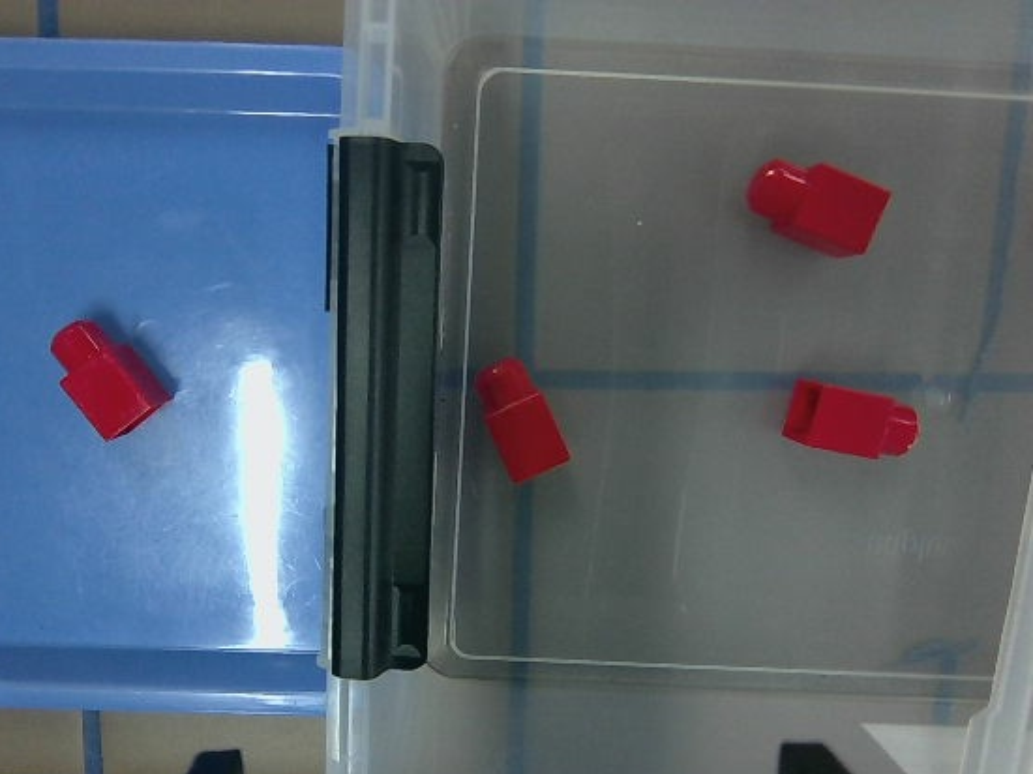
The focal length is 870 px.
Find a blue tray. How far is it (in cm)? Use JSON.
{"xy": [51, 182], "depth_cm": 43.7}
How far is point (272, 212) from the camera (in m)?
0.439
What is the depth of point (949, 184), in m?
0.435
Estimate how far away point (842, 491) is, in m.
0.461
